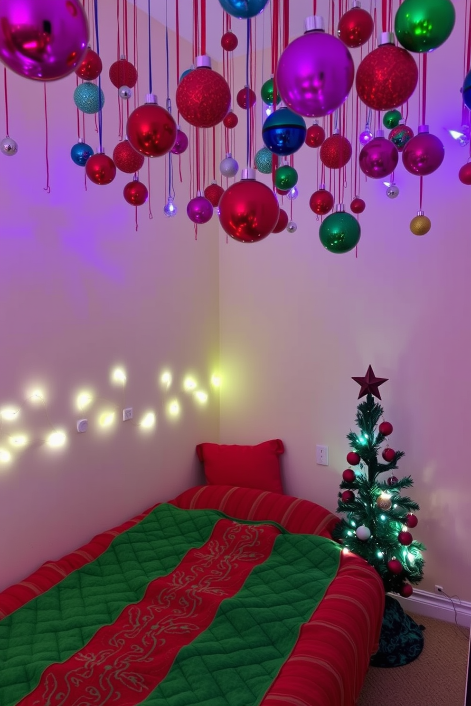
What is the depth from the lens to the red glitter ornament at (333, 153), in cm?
142.9
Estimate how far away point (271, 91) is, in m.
1.39
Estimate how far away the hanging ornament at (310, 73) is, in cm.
72.6
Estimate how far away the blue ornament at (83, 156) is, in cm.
156.7
